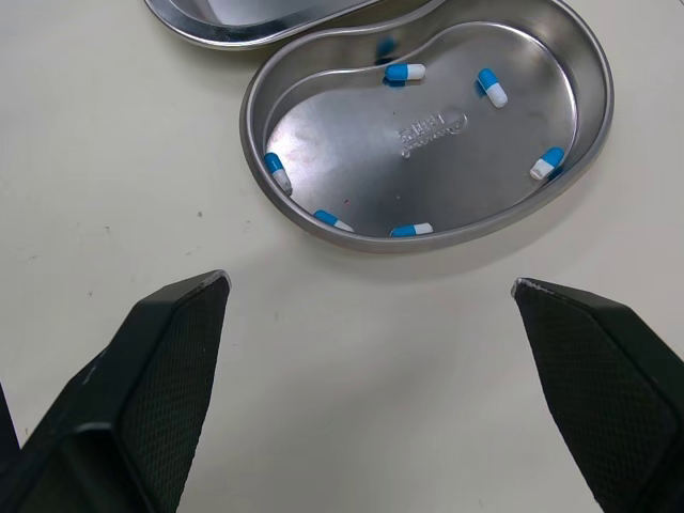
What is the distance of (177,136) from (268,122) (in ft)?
0.150

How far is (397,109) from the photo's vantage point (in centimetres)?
20.8

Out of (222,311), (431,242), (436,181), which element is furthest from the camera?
(436,181)

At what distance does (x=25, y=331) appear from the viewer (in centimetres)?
17.8

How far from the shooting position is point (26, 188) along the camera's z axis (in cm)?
19.2

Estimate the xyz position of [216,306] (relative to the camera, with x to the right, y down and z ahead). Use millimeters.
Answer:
(-28, 10, 92)

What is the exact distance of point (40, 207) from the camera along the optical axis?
7.49 inches

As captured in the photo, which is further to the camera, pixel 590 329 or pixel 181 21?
pixel 181 21

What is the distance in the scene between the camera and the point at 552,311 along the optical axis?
0.086 m

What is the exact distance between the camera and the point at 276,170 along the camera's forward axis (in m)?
0.189

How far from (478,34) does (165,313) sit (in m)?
0.219

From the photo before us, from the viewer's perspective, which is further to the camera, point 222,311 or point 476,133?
point 476,133

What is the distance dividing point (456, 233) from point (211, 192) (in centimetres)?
11.3

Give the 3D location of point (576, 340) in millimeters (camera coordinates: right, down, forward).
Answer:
(43, 15, 77)

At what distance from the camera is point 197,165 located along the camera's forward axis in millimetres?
198

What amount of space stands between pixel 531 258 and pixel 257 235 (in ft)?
0.417

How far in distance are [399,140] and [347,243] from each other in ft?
0.213

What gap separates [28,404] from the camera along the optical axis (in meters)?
0.170

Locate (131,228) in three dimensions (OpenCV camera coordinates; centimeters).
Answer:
(-9.7, -1.4, 18.9)

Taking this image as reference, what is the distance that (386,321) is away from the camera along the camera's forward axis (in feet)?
0.593

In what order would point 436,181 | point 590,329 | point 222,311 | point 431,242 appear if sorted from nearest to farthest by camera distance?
point 590,329, point 222,311, point 431,242, point 436,181

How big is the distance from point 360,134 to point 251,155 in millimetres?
57
